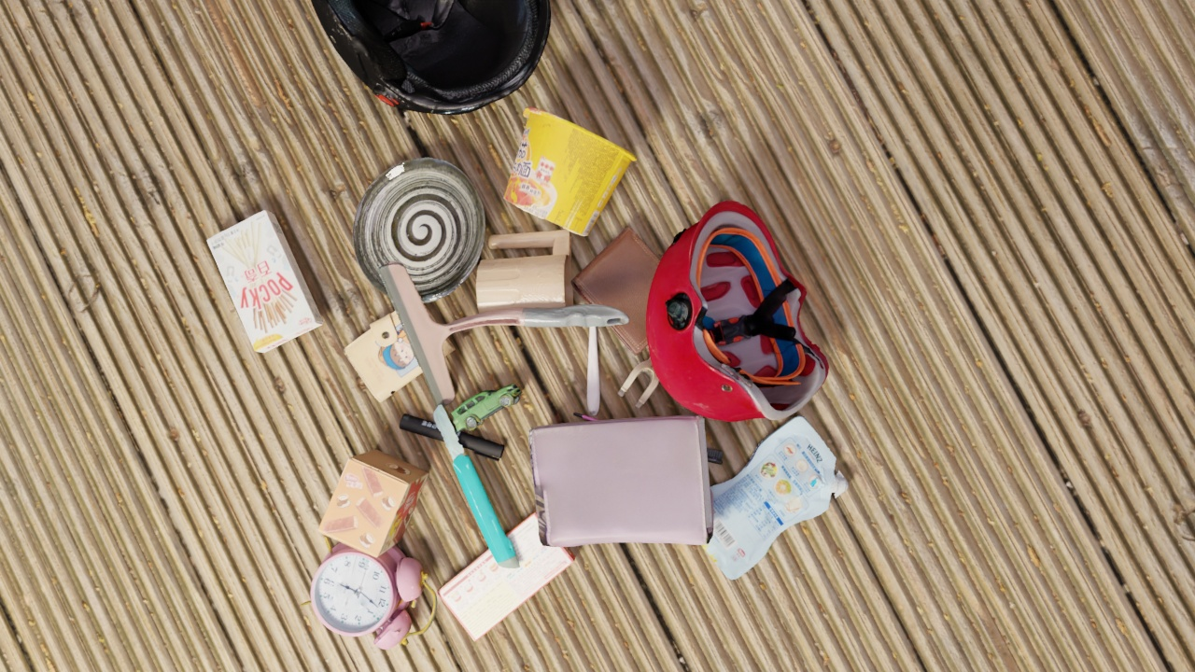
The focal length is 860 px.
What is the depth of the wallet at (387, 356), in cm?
105.6
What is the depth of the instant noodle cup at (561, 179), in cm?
99.5
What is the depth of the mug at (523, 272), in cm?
102.3
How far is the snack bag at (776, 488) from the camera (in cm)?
101.0
